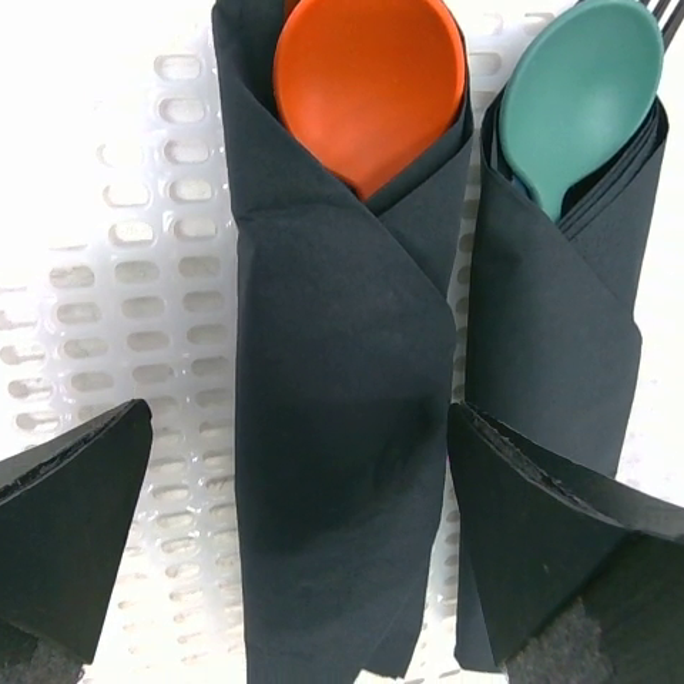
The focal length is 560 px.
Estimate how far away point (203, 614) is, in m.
0.191
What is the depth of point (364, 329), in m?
0.125
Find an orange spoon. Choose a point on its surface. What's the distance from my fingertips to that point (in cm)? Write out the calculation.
Where the fingertips would meet: at (300, 413), depth ≈ 14.9 cm
Orange spoon: at (368, 70), depth ≈ 11.0 cm
Forward = object depth - fingertip depth = 11.0 - 14.9 = -3.9 cm
Right of the fingertips ≈ 1.5 cm
Down from the fingertips ≈ -7.2 cm
Distance = sqrt(forward^2 + right^2 + down^2) = sqrt((-3.9)^2 + 1.5^2 + (-7.2)^2) = 8.3 cm
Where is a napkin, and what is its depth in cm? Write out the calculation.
Pixel: (345, 341)
Edges: (238, 343), (455, 333)
Span in the image = sqrt((455 - 238)^2 + (343 - 333)^2) = 217 px
Real span ≈ 5.2 cm
Depth = focal length * real span / span in the image = 560 * 5.2 / 217 = 13.4 cm
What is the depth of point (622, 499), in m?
0.085
